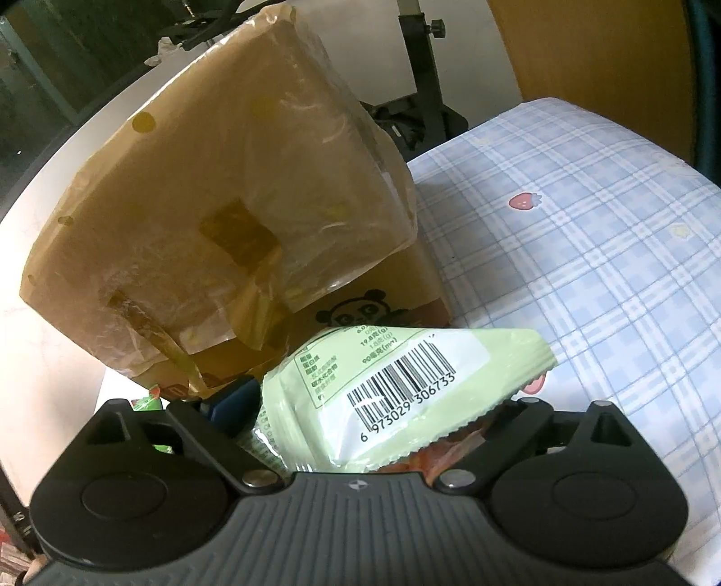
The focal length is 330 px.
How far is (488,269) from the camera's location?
0.838ft

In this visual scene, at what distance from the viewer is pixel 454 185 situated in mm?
341

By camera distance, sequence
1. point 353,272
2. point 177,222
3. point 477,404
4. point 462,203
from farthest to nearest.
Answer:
point 462,203, point 353,272, point 177,222, point 477,404

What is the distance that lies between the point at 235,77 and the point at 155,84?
1.379 m

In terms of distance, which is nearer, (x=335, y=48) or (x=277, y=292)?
(x=277, y=292)

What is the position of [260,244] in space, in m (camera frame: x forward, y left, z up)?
(0.165, 0.049, 0.027)

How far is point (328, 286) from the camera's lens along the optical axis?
0.191 m

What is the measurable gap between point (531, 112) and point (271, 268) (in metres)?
0.401

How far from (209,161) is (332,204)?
0.195 feet

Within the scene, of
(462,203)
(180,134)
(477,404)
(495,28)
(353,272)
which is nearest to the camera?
(477,404)

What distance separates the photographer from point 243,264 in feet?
0.568

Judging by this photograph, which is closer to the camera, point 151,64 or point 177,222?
point 177,222

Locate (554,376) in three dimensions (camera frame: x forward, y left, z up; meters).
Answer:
(0.182, -0.124, -0.050)

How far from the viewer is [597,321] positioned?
18.4cm

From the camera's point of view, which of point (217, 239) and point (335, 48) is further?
point (335, 48)

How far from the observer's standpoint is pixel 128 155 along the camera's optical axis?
0.380 feet

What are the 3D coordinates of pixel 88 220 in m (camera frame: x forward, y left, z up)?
(0.136, 0.145, 0.041)

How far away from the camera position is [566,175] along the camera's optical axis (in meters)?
0.266

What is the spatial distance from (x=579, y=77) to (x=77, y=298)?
640 millimetres

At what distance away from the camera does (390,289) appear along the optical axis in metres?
0.200

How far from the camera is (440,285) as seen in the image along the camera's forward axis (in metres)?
0.243

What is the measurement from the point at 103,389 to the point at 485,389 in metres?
0.736

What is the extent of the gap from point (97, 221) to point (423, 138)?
3.129ft
